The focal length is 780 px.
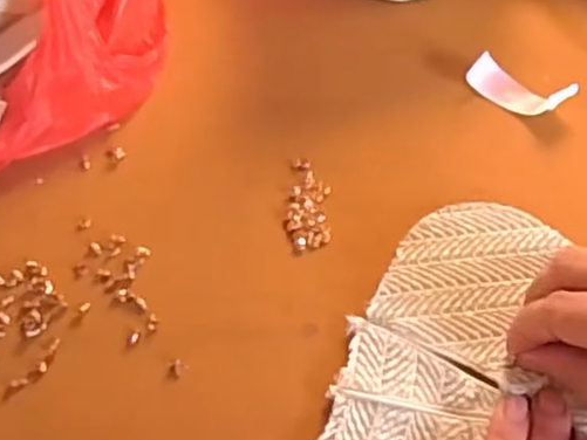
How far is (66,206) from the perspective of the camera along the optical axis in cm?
40.1

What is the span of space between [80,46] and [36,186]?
7.5 cm

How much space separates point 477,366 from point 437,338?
0.070ft

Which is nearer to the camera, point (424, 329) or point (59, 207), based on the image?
point (424, 329)

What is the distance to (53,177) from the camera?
40.8 cm

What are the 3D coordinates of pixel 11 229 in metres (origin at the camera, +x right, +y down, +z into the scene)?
(-0.139, 0.005, 0.392)

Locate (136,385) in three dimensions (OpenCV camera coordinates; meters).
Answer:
(-0.069, 0.073, 0.347)

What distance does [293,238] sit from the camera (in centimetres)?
38.5

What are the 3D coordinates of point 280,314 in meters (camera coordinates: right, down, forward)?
(-0.006, 0.044, 0.364)

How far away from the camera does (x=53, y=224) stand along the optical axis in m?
0.396

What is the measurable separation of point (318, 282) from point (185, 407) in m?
0.084

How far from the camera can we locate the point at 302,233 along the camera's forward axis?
0.386 m

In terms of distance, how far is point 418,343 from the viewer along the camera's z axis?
0.350 metres

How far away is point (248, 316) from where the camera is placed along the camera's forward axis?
36.4 centimetres

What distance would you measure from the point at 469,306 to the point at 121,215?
0.583 feet

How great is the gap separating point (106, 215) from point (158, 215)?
2.7cm

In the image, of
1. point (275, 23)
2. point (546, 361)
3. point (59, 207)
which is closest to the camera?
point (546, 361)

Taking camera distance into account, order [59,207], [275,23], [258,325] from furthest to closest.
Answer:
1. [275,23]
2. [59,207]
3. [258,325]

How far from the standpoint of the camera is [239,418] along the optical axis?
1.103 ft

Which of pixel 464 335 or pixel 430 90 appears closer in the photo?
pixel 464 335

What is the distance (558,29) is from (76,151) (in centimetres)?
28.2

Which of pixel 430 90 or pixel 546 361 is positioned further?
pixel 430 90

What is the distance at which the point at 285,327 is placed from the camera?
0.361m
